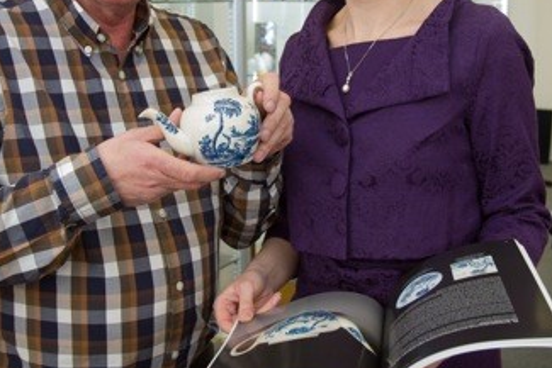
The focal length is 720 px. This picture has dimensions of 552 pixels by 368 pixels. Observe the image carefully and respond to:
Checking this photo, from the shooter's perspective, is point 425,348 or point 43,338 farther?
point 43,338

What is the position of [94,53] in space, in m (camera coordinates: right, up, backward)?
(-0.30, 0.22, -1.21)

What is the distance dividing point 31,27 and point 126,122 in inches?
8.4

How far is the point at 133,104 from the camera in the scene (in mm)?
1237

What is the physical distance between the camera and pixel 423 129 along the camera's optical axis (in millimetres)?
1186

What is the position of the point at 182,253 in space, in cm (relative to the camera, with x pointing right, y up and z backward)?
(-16, -12, -127)

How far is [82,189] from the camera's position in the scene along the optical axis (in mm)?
998

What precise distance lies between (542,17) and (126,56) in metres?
7.19

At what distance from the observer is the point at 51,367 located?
46.7 inches

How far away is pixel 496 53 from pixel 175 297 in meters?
0.68

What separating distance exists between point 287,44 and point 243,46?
1.34 meters

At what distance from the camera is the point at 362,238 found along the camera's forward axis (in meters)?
1.22

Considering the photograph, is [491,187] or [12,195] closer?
[12,195]

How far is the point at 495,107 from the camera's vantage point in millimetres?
1174

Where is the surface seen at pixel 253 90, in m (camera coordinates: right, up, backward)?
(-0.03, 0.14, -1.10)

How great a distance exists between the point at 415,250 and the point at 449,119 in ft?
0.74

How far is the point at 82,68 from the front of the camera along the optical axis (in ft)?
3.92

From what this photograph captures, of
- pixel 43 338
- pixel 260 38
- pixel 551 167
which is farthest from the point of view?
pixel 551 167

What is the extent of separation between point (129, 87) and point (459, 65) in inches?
22.2

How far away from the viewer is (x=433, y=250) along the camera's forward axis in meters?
1.21

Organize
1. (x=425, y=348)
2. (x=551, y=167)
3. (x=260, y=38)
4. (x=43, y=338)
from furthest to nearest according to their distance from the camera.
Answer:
1. (x=551, y=167)
2. (x=260, y=38)
3. (x=43, y=338)
4. (x=425, y=348)

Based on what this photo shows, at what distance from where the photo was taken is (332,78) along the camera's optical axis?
125 cm
